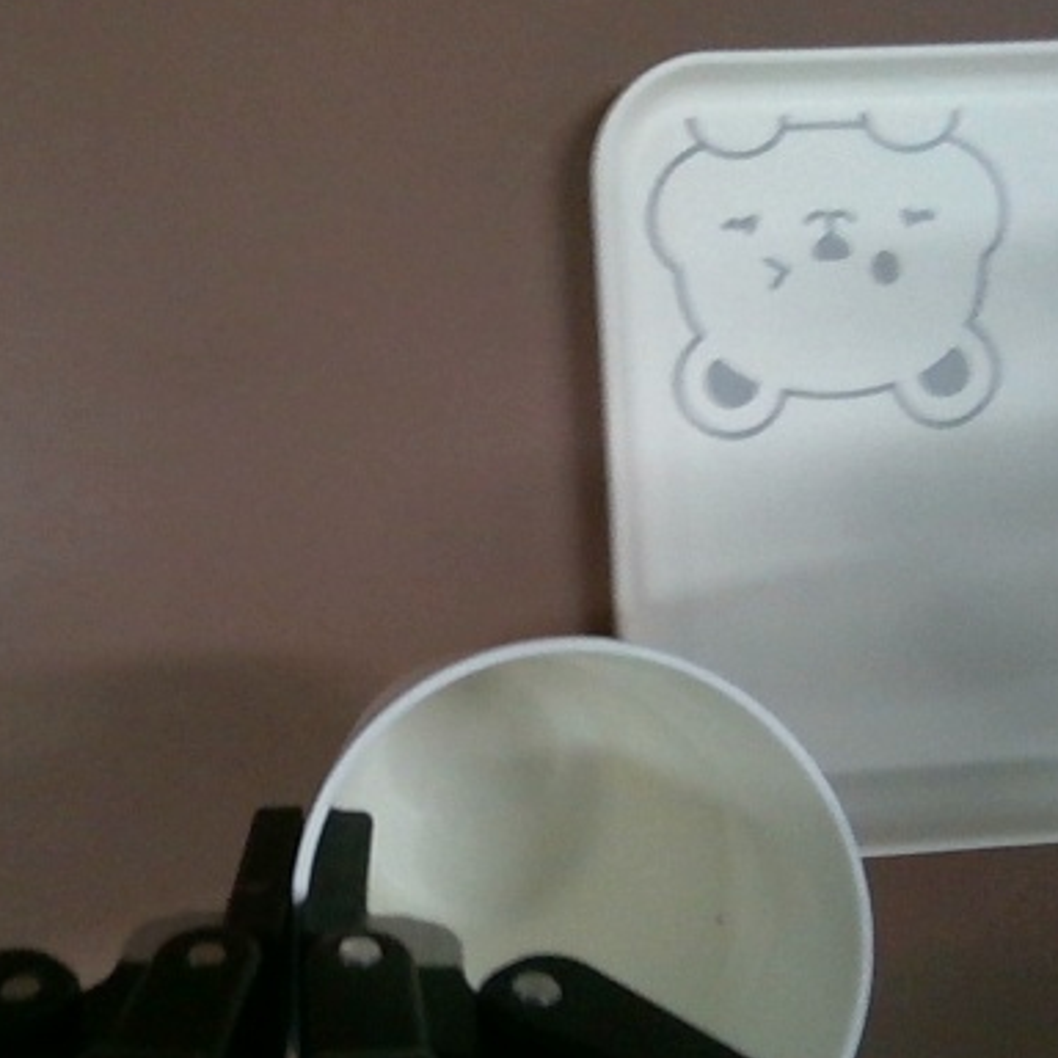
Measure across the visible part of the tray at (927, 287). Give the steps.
Real size ≈ 22.3 cm
Edges: (918, 49), (945, 848)
Apparent size = √((945 - 918)² + (848 - 49)²) = 799 px
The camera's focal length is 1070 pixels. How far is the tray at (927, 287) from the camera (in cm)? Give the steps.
Depth = focal length × real size / apparent size = 1070 × 22.3 / 799 = 29.9 cm
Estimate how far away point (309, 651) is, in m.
0.295
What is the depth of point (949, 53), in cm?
29.3
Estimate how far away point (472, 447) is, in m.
0.297
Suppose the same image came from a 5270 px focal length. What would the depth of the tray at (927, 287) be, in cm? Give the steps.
Depth = focal length × real size / apparent size = 5270 × 22.3 / 799 = 147.1 cm
